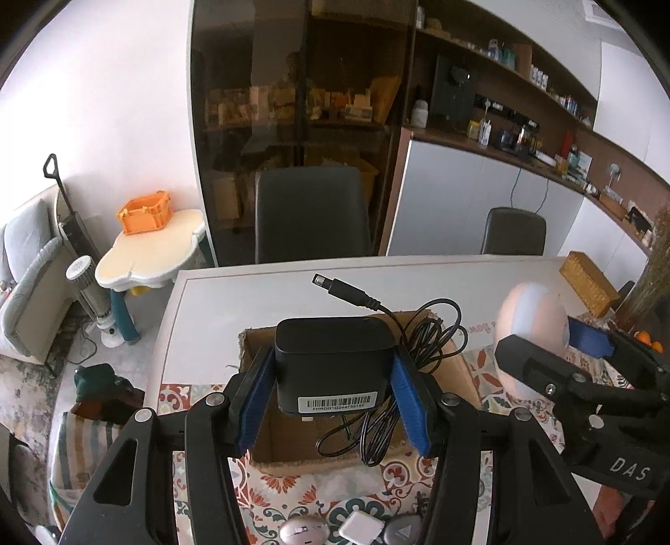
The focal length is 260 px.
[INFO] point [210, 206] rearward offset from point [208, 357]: 0.641 m.
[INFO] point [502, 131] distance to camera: 1.051 m.
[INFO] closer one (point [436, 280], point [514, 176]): Point [436, 280].
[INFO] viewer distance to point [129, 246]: 1.020 m.
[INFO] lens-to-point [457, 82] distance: 0.907 m.
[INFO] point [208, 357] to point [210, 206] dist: 0.872 m.
